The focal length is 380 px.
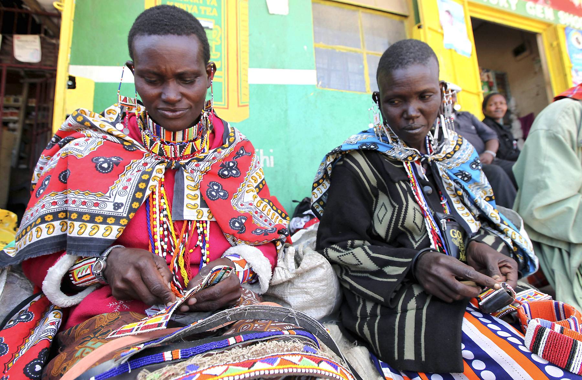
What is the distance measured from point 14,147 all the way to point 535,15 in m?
7.53

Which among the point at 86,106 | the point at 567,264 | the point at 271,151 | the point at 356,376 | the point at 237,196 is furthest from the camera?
the point at 271,151

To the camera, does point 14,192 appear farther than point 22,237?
Yes

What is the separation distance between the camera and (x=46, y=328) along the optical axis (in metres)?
1.35

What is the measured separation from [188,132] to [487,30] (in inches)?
313

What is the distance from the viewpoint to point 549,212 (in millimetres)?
2199

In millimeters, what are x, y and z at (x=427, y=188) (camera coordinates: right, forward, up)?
(656, 1830, 9)

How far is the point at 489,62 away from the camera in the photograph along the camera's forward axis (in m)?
8.02

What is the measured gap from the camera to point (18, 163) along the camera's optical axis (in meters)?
4.21

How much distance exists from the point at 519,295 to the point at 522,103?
7033 mm

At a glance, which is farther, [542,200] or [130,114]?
[542,200]

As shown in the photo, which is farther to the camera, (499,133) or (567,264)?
(499,133)

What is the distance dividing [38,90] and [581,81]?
7.87 meters

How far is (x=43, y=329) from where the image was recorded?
1.35 m

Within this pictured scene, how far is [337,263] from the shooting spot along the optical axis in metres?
1.77

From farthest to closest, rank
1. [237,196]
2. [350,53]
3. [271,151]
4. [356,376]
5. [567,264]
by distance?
[350,53], [271,151], [567,264], [237,196], [356,376]

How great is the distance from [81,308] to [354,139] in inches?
54.6

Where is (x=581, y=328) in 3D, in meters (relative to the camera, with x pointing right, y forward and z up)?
(1.05, 1.38, -0.50)

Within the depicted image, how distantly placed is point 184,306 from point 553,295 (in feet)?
7.27

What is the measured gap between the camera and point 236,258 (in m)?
1.59

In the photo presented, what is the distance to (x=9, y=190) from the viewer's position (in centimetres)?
381

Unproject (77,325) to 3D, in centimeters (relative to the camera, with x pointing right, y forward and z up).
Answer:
(-73, 130, -47)

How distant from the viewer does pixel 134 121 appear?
1.75 meters
